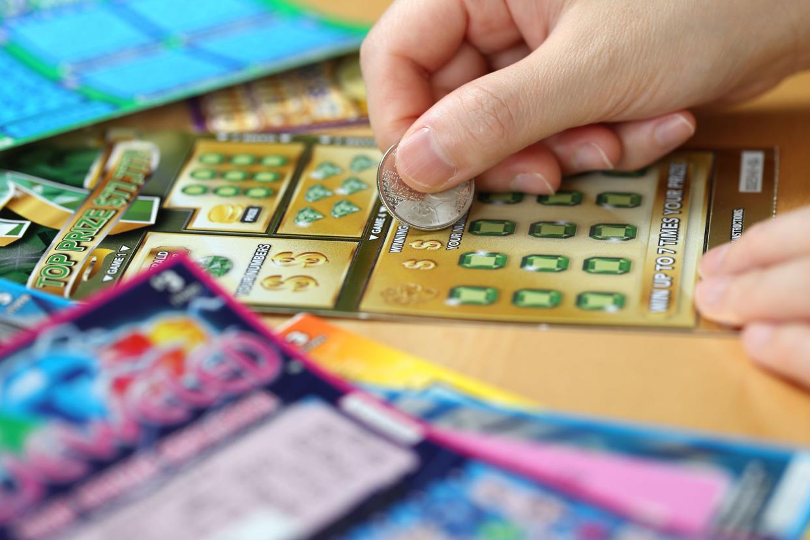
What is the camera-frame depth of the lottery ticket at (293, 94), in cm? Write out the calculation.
Edge pixels: (201, 118), (364, 86)
Actual span across the line of sight ≈ 4.2 cm
Span in pixels = √((364 − 201)² + (118 − 86)²) = 166 px
Focal length ≈ 2300 px
Depth = focal length × actual span / span in pixels = 2300 × 4.2 / 166 = 58.2 cm
